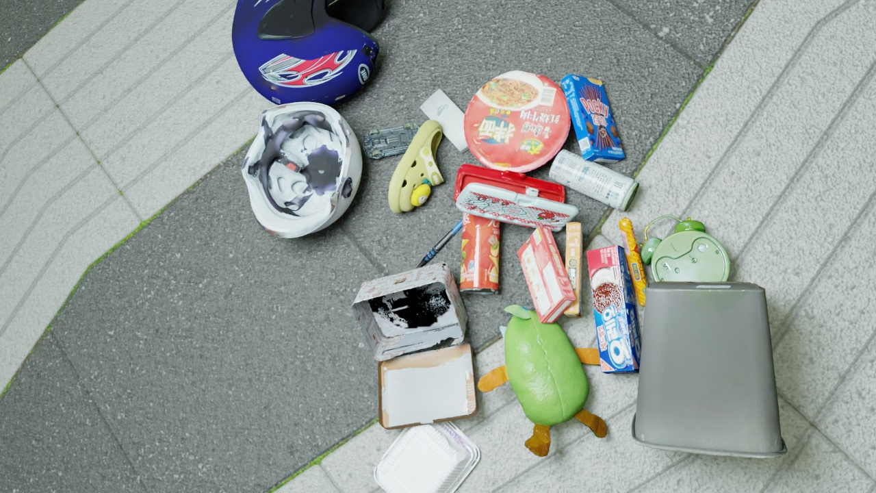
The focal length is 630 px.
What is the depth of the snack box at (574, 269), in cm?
106.2
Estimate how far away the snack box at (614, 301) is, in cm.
103.4
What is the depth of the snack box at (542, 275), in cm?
105.6
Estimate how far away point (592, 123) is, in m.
1.09
